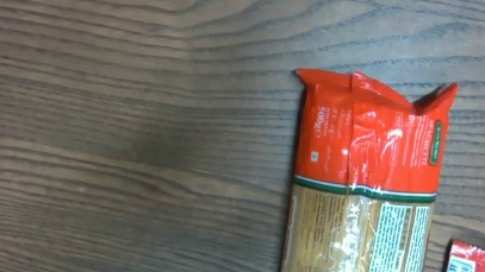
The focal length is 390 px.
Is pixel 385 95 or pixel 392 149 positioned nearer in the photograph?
pixel 392 149

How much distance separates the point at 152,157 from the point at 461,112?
0.196m

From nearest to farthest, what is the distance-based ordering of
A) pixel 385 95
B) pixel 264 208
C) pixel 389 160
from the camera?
pixel 389 160 → pixel 385 95 → pixel 264 208

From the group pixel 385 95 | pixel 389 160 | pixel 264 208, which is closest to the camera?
pixel 389 160

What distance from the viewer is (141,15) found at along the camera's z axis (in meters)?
0.247

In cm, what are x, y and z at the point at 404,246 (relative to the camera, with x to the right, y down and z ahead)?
(9.0, 6.2, 20.7)

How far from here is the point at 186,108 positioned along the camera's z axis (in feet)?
0.812

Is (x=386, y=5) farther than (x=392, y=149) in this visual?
Yes

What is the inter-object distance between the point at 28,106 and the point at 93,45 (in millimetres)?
58

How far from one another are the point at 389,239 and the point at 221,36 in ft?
0.511

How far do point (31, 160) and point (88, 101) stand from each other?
5.5 centimetres

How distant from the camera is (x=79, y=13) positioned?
250 millimetres

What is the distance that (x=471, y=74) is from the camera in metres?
0.234

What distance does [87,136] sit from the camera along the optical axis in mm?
253

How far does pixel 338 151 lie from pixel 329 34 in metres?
0.076

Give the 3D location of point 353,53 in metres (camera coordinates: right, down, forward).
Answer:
(0.068, -0.051, 0.239)

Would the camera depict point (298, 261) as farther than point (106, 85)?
No

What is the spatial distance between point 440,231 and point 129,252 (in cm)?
20.4

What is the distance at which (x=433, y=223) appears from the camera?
0.785 feet

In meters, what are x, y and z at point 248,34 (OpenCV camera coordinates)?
(0.004, -0.062, 0.243)

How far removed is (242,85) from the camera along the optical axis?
24.4cm

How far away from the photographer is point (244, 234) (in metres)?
0.248

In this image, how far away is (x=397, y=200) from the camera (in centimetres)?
20.4
